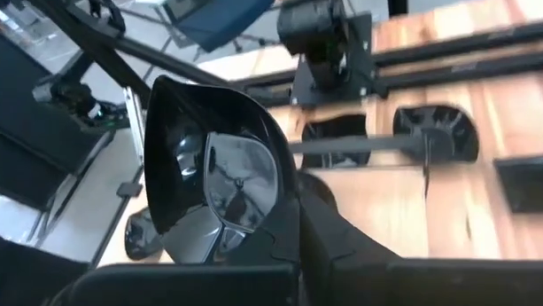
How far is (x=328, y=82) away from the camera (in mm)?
438

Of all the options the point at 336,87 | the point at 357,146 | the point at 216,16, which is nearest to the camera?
the point at 357,146

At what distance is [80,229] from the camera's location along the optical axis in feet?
6.046

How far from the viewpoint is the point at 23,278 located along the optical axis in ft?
1.452

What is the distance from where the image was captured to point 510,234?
0.271 m

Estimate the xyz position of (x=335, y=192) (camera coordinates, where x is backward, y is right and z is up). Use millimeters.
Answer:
(-203, 45, -28)

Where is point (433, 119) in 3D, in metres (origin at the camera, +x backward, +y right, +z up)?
(-0.347, 0.196, 0.041)

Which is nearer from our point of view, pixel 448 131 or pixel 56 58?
pixel 448 131

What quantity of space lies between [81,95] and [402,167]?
0.719 metres

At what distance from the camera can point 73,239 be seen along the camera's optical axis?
1808 mm

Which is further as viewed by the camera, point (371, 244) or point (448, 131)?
point (448, 131)

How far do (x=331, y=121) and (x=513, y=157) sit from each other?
206 millimetres

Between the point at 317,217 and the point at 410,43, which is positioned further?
the point at 410,43

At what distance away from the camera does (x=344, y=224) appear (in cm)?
7.6

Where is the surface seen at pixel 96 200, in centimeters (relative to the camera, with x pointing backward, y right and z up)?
(-194.1, -119.1, -32.7)

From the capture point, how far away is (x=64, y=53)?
277.5cm

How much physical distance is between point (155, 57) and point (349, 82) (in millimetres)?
315

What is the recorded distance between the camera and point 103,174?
2087 millimetres

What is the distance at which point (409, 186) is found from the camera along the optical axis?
18.5 centimetres

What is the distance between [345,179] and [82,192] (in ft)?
7.738

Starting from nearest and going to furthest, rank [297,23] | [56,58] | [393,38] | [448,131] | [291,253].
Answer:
[291,253], [448,131], [297,23], [393,38], [56,58]

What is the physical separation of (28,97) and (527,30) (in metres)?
2.527

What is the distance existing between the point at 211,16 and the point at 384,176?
5.750 ft
